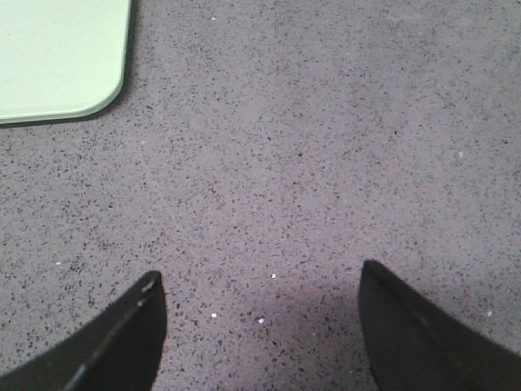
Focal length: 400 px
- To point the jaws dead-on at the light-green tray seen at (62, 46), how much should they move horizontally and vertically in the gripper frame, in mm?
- 175 millimeters left and 61 millimeters up
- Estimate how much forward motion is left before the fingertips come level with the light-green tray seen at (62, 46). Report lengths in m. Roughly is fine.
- 0.27 meters
